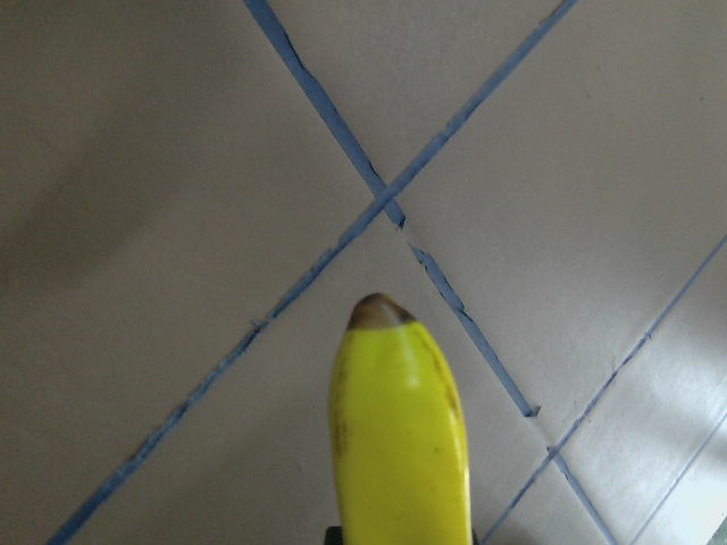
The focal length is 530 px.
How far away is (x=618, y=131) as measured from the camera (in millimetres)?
445

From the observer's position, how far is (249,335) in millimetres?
315

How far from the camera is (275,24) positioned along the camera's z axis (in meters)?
0.262

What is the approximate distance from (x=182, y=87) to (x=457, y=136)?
7.05 inches

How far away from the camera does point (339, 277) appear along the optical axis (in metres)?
0.336

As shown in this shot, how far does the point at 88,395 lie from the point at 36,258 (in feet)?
0.258

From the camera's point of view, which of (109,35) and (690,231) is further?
(690,231)

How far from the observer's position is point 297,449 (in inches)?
14.47

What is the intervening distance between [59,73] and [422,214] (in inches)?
8.64

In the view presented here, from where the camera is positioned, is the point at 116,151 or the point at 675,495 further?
the point at 675,495

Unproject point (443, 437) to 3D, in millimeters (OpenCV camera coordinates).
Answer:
(22, 44, 144)

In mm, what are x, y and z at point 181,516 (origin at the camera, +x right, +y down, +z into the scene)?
(-115, 152, 332)

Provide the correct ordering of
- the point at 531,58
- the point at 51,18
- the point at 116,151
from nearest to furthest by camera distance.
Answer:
1. the point at 51,18
2. the point at 116,151
3. the point at 531,58

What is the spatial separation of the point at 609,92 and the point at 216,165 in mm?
323

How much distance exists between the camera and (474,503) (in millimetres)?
523

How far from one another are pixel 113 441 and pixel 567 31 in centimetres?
39.4

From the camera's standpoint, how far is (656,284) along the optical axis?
57.6 centimetres

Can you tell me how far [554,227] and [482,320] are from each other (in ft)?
0.329

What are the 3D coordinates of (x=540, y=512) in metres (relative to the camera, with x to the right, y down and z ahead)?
(0.204, 0.275, 0.611)

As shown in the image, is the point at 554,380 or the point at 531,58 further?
the point at 554,380

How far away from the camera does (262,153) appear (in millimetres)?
281

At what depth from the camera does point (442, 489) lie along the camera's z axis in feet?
0.467

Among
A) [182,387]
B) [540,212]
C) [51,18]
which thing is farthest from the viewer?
[540,212]
